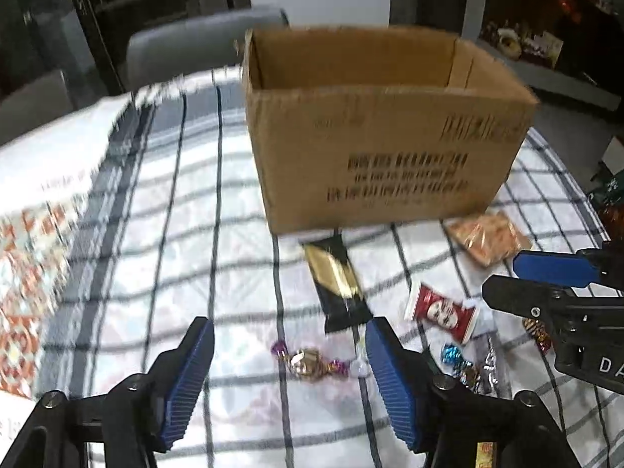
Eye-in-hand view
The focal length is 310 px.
From the camera's viewpoint, the closer of the dark packet and the checked cloth is the checked cloth.
The real-world width of the dark packet is close to 0.035 m.
A straight line from the cardboard box @ [394, 123] to the checked cloth @ [283, 465] would be 0.255 m long.
